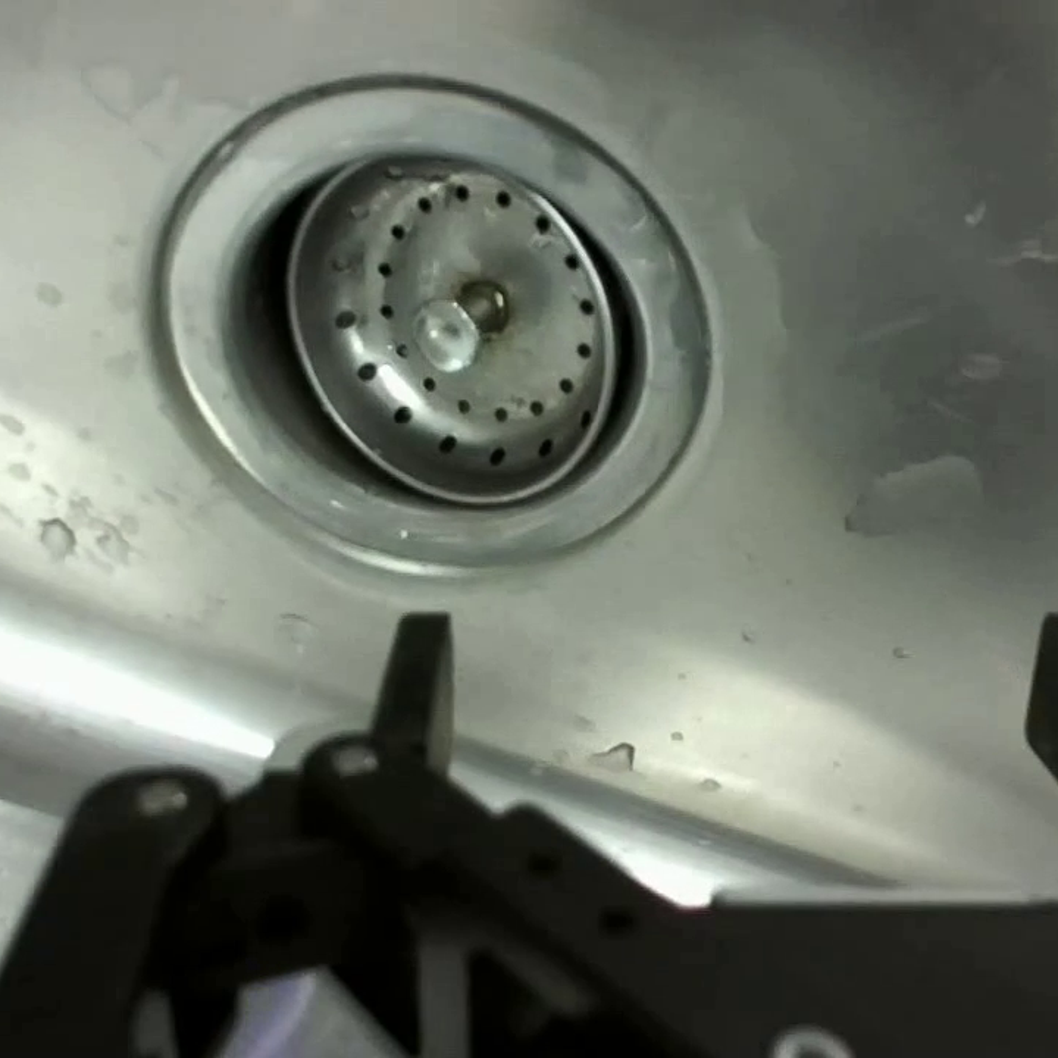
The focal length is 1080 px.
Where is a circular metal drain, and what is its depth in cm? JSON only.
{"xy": [673, 340], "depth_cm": 21.6}
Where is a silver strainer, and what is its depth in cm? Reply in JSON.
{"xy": [520, 340], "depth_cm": 23.1}
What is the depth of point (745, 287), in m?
0.205
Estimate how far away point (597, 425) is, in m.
0.235
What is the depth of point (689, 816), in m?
0.309
